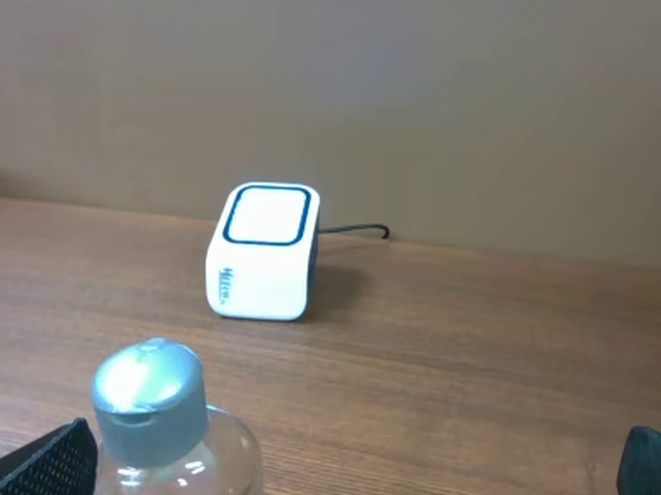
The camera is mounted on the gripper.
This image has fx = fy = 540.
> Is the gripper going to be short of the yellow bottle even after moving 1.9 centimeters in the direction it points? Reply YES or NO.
YES
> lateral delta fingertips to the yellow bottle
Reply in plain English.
For the yellow bottle: 5.4 centimeters left.
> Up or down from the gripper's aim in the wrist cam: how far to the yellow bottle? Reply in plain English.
You need 6.0 centimeters down.
